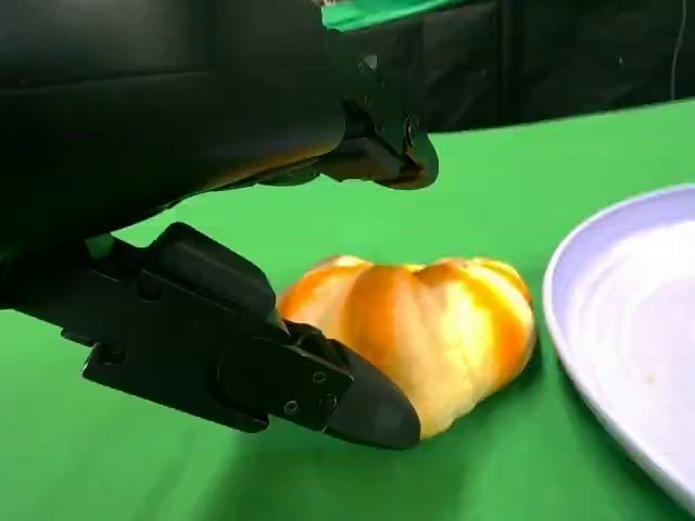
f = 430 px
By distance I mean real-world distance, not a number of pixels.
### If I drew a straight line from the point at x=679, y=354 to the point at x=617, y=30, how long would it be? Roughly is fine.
About 669 mm apart.

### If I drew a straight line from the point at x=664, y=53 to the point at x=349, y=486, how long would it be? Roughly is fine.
About 771 mm apart.

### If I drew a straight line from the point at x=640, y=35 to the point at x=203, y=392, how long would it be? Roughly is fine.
About 792 mm apart.

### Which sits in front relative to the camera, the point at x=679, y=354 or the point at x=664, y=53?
The point at x=679, y=354 is closer to the camera.

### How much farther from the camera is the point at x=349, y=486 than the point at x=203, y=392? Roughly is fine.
About 56 mm further away.

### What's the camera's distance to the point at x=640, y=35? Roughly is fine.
625 mm.

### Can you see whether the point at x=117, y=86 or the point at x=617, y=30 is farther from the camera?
Looks like the point at x=617, y=30.

